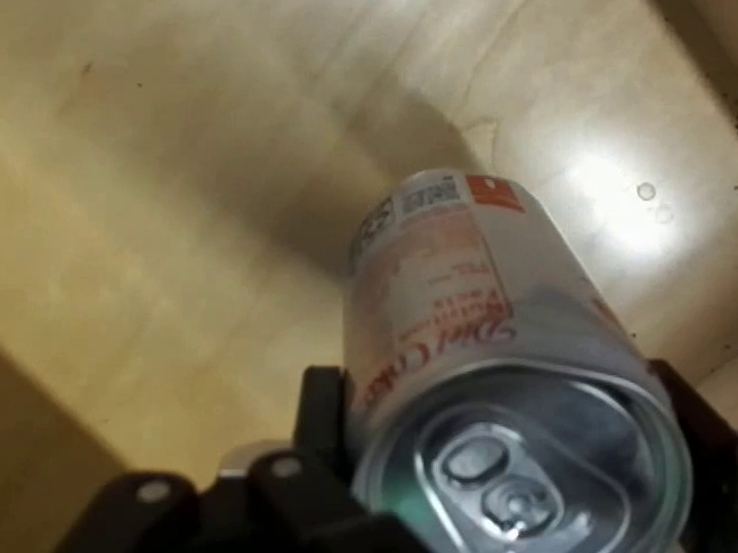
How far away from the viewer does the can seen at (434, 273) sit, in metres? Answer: The camera is 0.162m from the can seen at (434, 273).
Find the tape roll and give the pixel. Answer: I can't tell, because I don't see any tape roll.
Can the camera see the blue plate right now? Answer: no
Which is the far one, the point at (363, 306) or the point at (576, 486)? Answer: The point at (363, 306) is further away.
